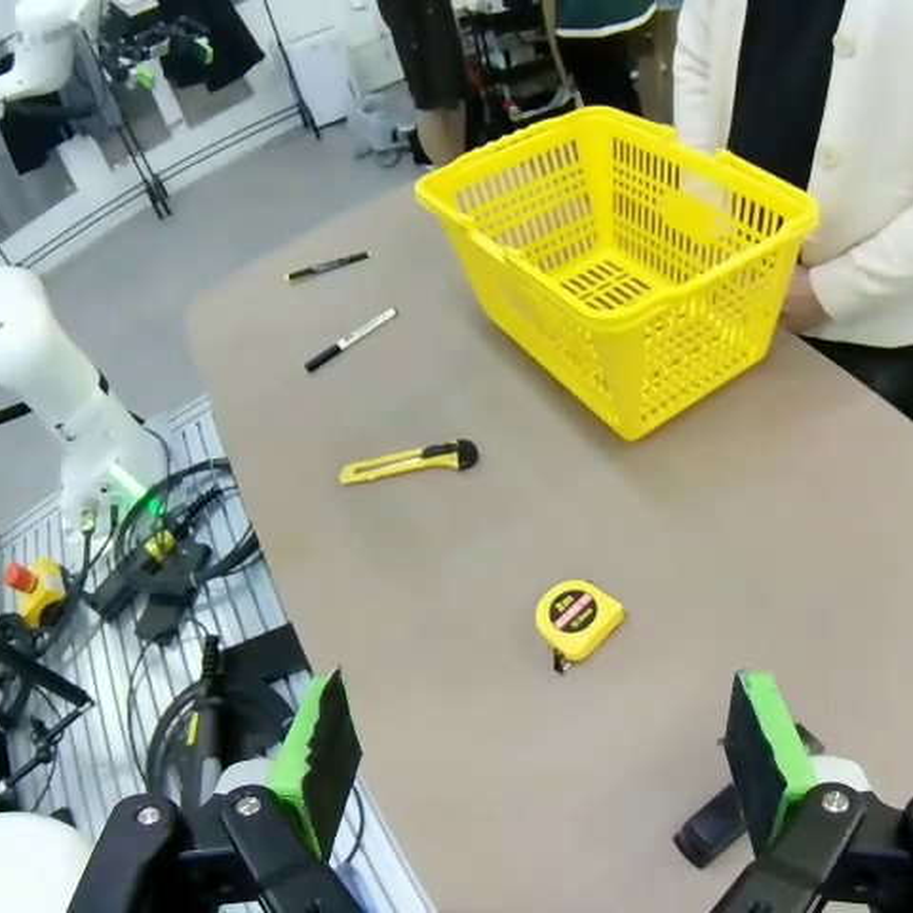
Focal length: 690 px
the yellow-and-black utility knife or the black cap in front = the yellow-and-black utility knife
depth order the yellow lattice basket vs the yellow tape measure - farther = the yellow lattice basket
depth of the black stapler = 41.7 centimeters
